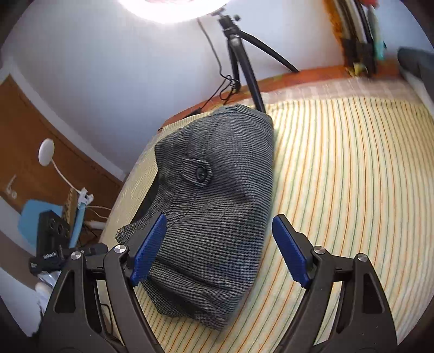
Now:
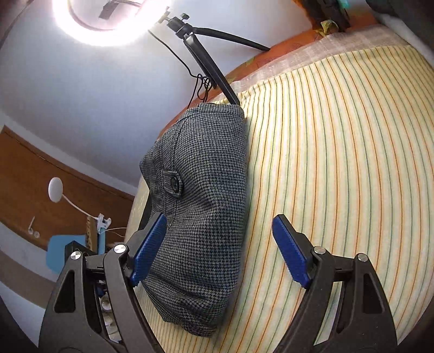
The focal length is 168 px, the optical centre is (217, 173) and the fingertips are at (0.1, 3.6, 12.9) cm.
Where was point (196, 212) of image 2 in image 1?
[225, 204]
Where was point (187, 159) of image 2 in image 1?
[224, 152]
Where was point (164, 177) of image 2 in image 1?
[187, 164]
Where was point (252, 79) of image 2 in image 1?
[281, 95]
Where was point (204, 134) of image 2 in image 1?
[243, 133]
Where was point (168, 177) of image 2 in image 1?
[193, 165]
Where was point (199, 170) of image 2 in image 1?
[238, 165]
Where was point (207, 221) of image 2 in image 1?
[243, 214]
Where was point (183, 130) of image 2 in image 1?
[220, 124]
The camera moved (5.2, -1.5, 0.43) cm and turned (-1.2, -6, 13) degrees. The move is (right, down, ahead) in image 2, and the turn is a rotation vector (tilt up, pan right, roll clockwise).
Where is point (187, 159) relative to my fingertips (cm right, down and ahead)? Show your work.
Same point in image 1: (224, 152)
Lens distortion: small
Without the rotation = (224, 152) rotated by (1.2, 6, -13) degrees = (236, 145)
Disparity in x = 236 - 187 = 49 px
Pixels from centre = 236 - 217 = 19 px
Depth = (focal length * move right - pixels from centre * move ahead) / disparity = (168 * 5.2 - 19 * 0.43) / 49 = (873.6 - 8.17) / 49 = 865.43 / 49 = 17.7 cm
Right of the camera = (x - centre x) * depth / focal length = (187 - 217) * 17.7 / 168 = -3.2 cm
Down from the camera = (y - centre y) * depth / focal length = (159 - 173) * 17.7 / 168 = -1.5 cm
Offset = (right, down, depth) - fingertips = (-3.2, -1.5, 17.7) - (0.1, 3.6, 12.9) = (-3.3, -5.1, 4.8) cm
Would the fingertips close on that exact spot? no
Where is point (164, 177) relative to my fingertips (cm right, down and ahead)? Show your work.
Same point in image 1: (187, 164)
Lens distortion: small
Without the rotation = (187, 164) rotated by (1.2, 6, -13) degrees = (203, 166)
Disparity in x = 203 - 164 = 39 px
Pixels from centre = 203 - 217 = -14 px
Depth = (focal length * move right - pixels from centre * move ahead) / disparity = (168 * 5.2 - (-14) * 0.43) / 39 = (873.6 - (-6.02)) / 39 = 879.62 / 39 = 22.6 cm
Right of the camera ≈ -7.3 cm
Down from the camera ≈ 0.6 cm
Offset = (right, down, depth) - fingertips = (-7.3, 0.6, 22.6) - (0.1, 3.6, 12.9) = (-7.4, -3.0, 9.7) cm
Would the fingertips close on that exact spot? no
